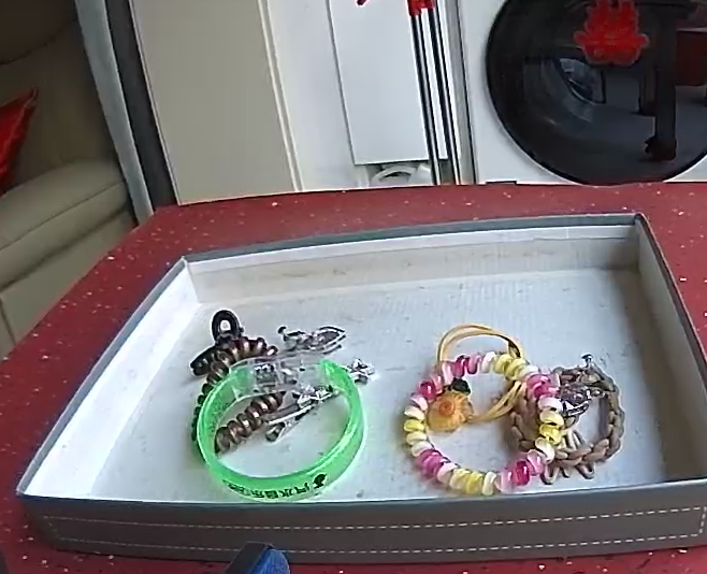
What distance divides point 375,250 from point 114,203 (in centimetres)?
100.5

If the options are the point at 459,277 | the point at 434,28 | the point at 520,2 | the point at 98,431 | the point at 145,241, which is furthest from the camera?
the point at 520,2

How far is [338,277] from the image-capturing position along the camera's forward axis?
1.335ft

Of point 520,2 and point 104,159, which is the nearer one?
point 520,2

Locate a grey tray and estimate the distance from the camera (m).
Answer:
(378, 529), 0.214 m

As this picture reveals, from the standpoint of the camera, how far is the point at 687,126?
113.3cm

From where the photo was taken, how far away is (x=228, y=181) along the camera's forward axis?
3.918ft

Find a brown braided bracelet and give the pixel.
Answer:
(582, 421)

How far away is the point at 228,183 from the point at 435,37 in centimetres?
44.5

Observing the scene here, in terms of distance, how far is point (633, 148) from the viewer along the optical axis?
1.195 meters

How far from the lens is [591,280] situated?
0.359 metres

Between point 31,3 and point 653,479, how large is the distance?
1.752 meters

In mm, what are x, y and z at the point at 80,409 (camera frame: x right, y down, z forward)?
(-140, 55, 310)

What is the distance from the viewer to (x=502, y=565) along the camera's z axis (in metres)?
0.213

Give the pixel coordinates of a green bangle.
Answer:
(282, 438)

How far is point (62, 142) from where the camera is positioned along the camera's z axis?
1.382 meters

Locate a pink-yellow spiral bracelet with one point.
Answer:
(470, 427)

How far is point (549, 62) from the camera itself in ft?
3.838

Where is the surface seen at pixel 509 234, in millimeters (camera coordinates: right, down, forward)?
(89, -31, 374)

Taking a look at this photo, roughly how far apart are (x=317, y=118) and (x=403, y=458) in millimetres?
1063

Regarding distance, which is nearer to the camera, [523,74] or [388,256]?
[388,256]
